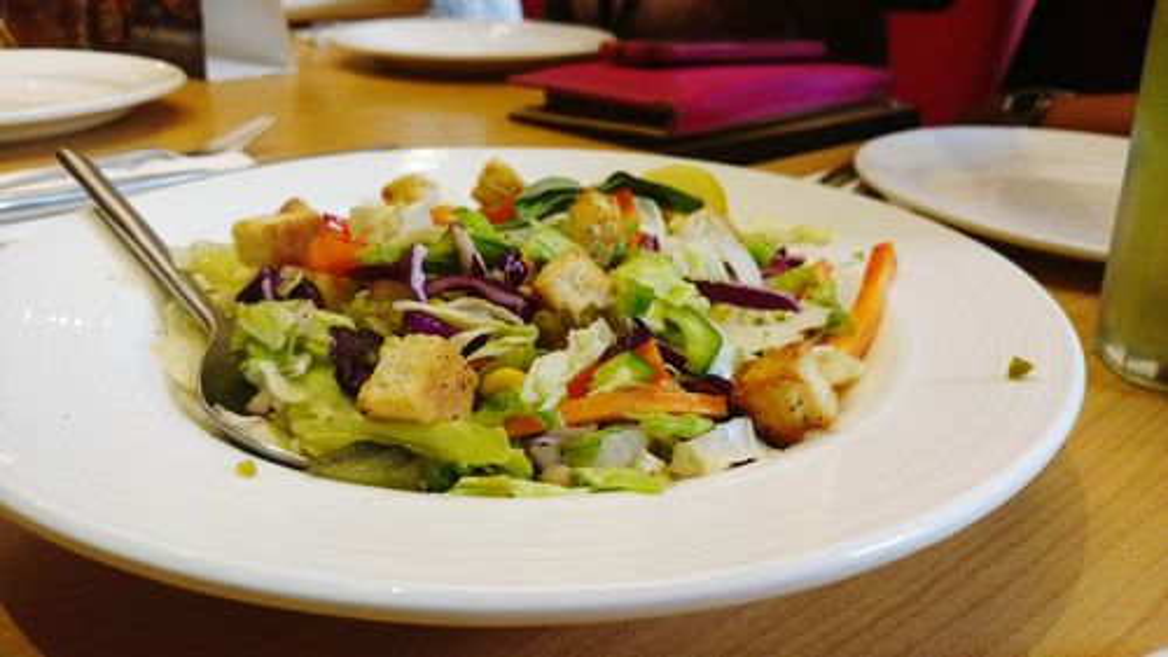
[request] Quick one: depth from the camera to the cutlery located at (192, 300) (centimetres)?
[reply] 56.1 cm.
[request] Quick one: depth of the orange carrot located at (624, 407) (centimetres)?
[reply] 51.8 cm.
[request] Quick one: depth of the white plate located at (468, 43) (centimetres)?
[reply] 127.2 cm.
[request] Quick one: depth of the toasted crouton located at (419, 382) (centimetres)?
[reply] 48.8 cm.
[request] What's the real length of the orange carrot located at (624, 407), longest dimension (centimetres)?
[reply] 6.9 cm.
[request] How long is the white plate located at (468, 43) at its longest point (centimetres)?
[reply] 20.4 cm.
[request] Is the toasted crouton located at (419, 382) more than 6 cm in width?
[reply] No.
